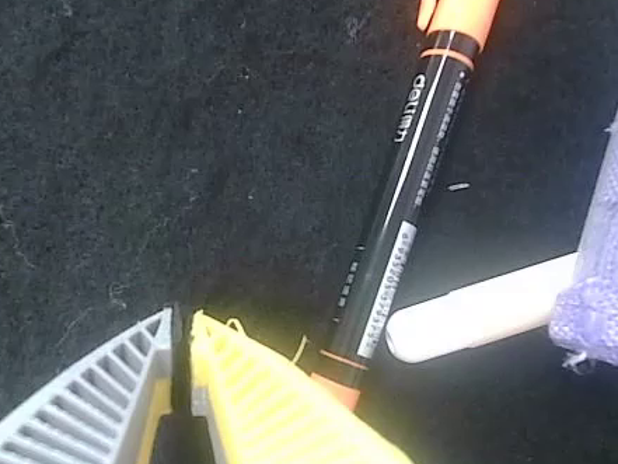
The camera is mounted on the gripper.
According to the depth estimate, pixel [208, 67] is 14 centimeters from the camera.
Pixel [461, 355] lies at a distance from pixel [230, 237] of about 6 centimeters.
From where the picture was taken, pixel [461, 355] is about 14 centimeters away.
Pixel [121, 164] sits 14 centimeters from the camera.
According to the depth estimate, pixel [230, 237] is 14 centimeters from the camera.
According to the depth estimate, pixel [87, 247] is 14 centimeters from the camera.
